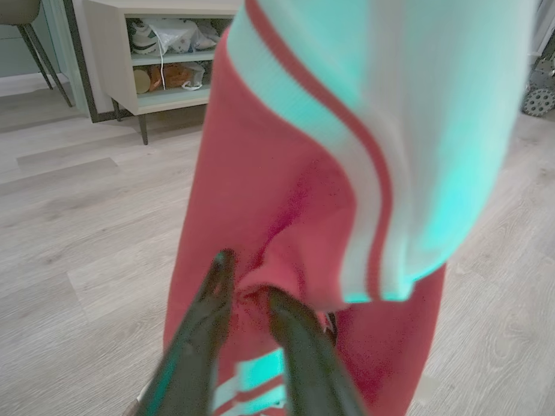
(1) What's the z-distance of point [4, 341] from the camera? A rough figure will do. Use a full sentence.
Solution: The camera is separated from point [4, 341] by 2 feet.
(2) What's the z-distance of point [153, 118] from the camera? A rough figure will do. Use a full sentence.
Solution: The camera is separated from point [153, 118] by 5 feet.
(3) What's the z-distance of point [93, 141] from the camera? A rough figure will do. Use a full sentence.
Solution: The camera is separated from point [93, 141] by 4 feet.
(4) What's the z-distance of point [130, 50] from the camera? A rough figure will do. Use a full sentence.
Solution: The camera is separated from point [130, 50] by 4 feet.
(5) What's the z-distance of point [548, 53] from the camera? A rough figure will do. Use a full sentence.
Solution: The camera is separated from point [548, 53] by 9 feet.
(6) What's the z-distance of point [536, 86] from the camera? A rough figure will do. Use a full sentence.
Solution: The camera is separated from point [536, 86] by 8 feet.
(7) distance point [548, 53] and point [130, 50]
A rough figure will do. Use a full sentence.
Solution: The segment joining point [548, 53] and point [130, 50] has a length of 11 feet.
